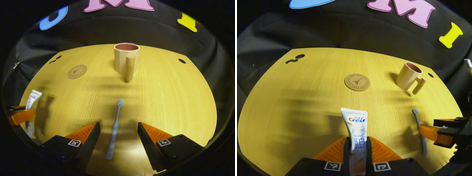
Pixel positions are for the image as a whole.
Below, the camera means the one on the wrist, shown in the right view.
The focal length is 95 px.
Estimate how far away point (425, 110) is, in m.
0.317
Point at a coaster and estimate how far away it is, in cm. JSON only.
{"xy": [357, 82], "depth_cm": 33.3}
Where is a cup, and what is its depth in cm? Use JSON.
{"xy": [409, 75], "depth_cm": 30.1}
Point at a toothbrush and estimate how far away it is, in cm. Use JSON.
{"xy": [423, 144], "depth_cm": 21.1}
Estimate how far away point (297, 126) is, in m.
0.196
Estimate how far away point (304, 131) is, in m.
0.194
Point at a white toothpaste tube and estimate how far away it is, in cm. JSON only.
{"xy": [356, 133], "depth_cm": 12.2}
